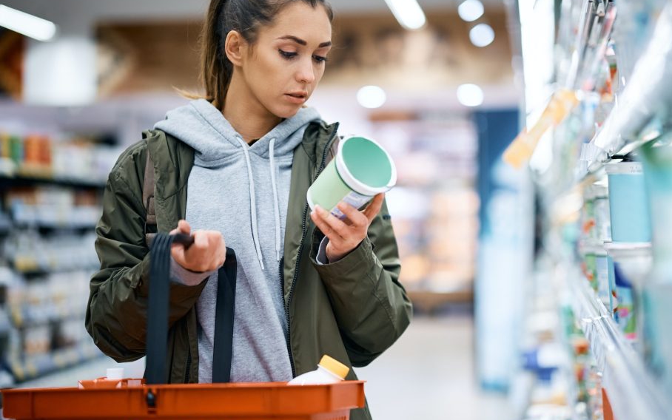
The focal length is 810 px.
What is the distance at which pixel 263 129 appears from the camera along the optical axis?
5.75ft

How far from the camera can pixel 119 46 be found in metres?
9.51

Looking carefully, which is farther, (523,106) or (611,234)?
(523,106)

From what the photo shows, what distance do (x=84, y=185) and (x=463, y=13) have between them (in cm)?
376

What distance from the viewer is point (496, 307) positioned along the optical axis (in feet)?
24.7

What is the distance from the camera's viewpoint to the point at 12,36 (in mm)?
9759

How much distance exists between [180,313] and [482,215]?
670 centimetres

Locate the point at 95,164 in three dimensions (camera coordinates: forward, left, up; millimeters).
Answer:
(6675, 1962, 372)

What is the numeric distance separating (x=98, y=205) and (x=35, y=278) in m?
1.00

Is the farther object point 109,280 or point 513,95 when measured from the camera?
point 513,95

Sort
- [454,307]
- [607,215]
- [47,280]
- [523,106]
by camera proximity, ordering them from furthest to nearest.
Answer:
[454,307], [523,106], [47,280], [607,215]

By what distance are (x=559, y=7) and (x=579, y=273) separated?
2.42 metres

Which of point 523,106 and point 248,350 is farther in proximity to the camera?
point 523,106

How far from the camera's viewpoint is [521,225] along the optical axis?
7453 millimetres

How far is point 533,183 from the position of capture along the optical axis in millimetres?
7634

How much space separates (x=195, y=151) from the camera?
65.9 inches

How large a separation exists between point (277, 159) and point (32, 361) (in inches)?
175

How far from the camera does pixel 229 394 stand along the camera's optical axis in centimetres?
115

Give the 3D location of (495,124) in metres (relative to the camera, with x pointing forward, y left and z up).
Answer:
(8.42, -1.66, 0.89)

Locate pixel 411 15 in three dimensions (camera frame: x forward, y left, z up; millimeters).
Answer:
(8019, -744, 1925)

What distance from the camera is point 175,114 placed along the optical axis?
1.68 m

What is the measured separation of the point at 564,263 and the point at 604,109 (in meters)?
2.35

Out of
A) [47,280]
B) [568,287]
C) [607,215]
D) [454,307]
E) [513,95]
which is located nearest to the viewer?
[607,215]
